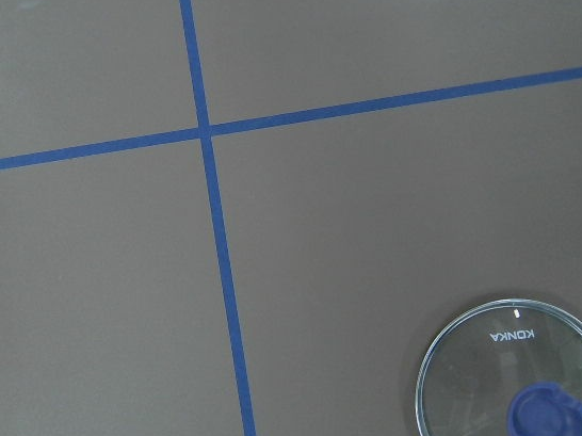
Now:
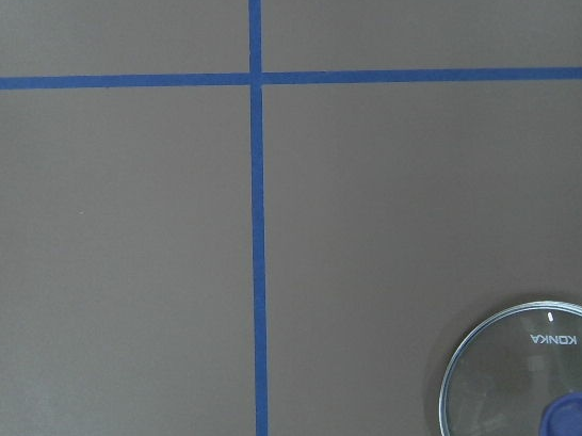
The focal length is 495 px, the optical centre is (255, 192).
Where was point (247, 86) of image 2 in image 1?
[198, 140]
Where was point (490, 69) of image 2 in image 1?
[417, 94]
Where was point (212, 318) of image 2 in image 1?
[194, 358]
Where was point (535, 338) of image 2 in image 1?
[495, 336]
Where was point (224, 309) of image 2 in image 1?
[204, 349]
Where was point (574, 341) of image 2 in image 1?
[531, 334]
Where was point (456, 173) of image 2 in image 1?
[400, 192]
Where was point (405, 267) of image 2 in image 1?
[366, 285]
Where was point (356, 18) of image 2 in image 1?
[288, 65]
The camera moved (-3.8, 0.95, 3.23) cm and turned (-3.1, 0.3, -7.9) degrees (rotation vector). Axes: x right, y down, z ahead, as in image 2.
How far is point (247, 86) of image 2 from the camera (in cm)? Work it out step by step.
Same point in image 1: (198, 140)
Lens distortion: small
Corrected for the turn = (198, 140) rotated by (3.1, -0.3, 7.9) degrees = (205, 105)
Parallax in x = 205 − 247 = -42 px
Pixels from centre = 205 − 255 = -50 px
Depth = (focal length × move right − pixels from centre × move ahead) / parallax = (495 × (-3.8) − (-50) × 3.23) / (-42) = (-1881 − (-161.5)) / (-42) = -1719.5 / (-42) = 40.9 cm
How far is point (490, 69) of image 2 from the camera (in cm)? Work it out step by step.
Same point in image 1: (417, 94)
Lens distortion: small
Corrected for the turn = (417, 94) rotated by (3.1, -0.3, 7.9) degrees = (430, 90)
Parallax in x = 430 − 490 = -60 px
Pixels from centre = 430 − 255 = 175 px
Depth = (focal length × move right − pixels from centre × move ahead) / parallax = (495 × (-3.8) − 175 × 3.23) / (-60) = (-1881 − 565.25) / (-60) = -2446.25 / (-60) = 40.8 cm
